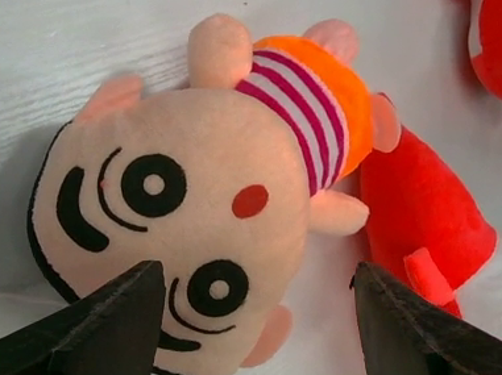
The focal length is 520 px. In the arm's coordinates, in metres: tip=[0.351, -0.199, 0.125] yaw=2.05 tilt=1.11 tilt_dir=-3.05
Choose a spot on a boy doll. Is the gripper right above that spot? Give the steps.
Boy doll: pixel (183, 220)
Going straight down, the gripper lands at: (208, 267)
Gap right in the picture ≈ -0.009 m
Gap up in the picture ≈ 0.016 m
Picture right, in the arm's axes = (cos(yaw), sin(yaw)) = (cos(2.05), sin(2.05)) = (-0.461, 0.887)
Picture up, in the arm's axes = (-sin(yaw), cos(yaw)) = (-0.887, -0.461)
Move = gap right × picture right + gap up × picture up = -0.009 × (-0.461, 0.887) + 0.016 × (-0.887, -0.461) = (-0.010, -0.015) m
Goal = tip + move = (0.351, -0.199) + (-0.010, -0.015) = (0.341, -0.214) m
Distance to move = √((-0.010)² + (-0.015)²) = 0.018 m
Lined up (within 0.02 m)? 0.018 < 0.02, so yes
